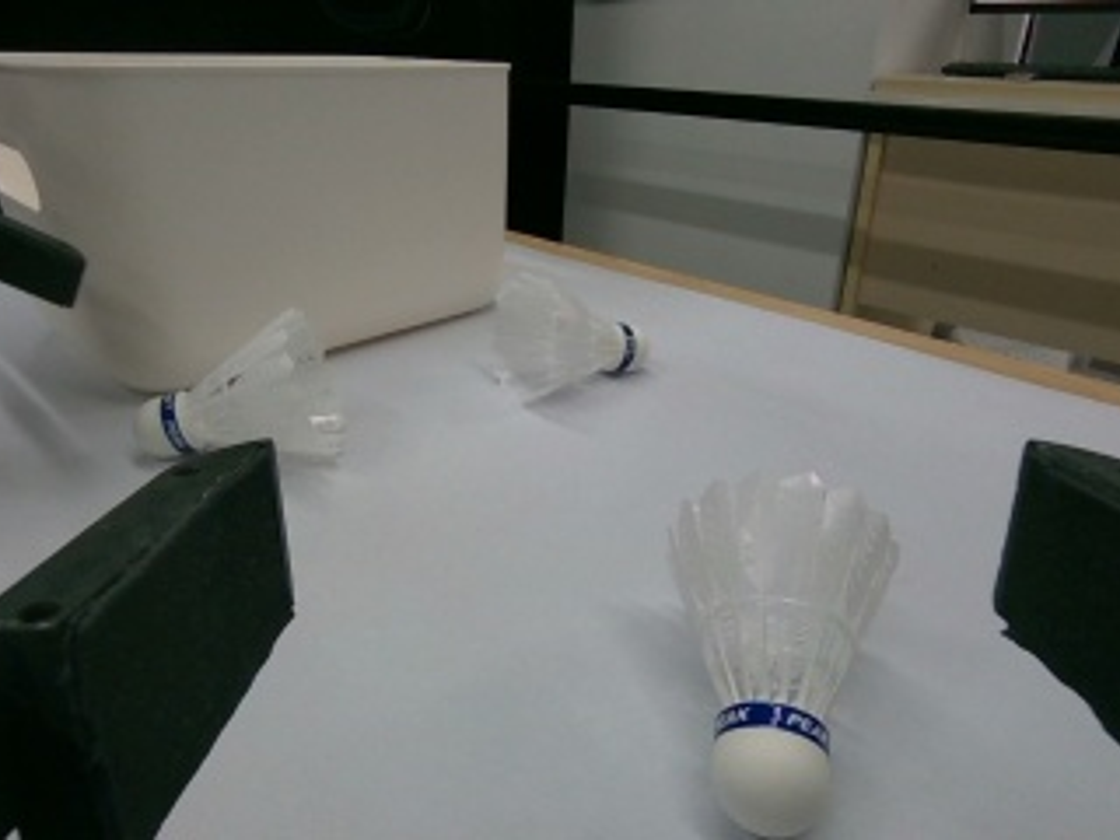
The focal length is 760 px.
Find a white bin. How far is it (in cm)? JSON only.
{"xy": [260, 183], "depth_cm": 35.3}
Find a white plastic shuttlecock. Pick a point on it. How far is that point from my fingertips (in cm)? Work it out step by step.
Where the fingertips would meet: pixel (632, 463), depth ≈ 11.2 cm
White plastic shuttlecock: pixel (782, 544), depth ≈ 19.1 cm
Forward = object depth − fingertip depth = 19.1 − 11.2 = 7.9 cm
Right of the fingertips ≈ 4.4 cm
Down from the fingertips ≈ 2.5 cm
Distance = √(forward² + right² + down²) = √(7.9² + 4.4² + 2.5²) = 9.4 cm
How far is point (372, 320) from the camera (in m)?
0.428
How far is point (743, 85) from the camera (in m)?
1.445
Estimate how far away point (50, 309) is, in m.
0.399
